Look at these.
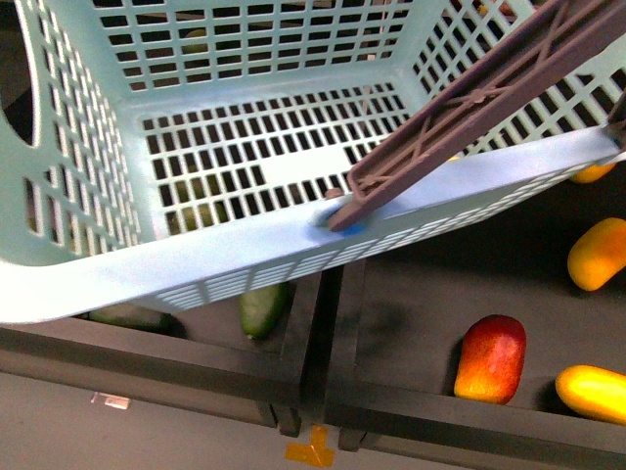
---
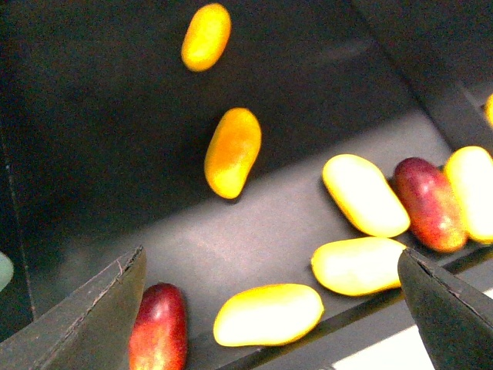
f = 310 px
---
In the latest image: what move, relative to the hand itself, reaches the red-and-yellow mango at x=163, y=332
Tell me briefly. 85mm to the left, 188mm down and 102mm forward from the fingertips.
